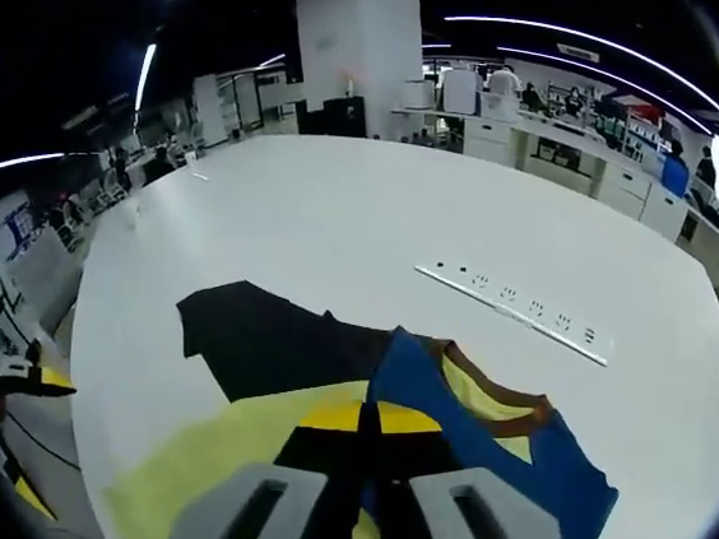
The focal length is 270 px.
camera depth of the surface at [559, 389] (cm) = 20.0
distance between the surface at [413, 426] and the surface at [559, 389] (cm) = 22.2
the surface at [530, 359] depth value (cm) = 23.4
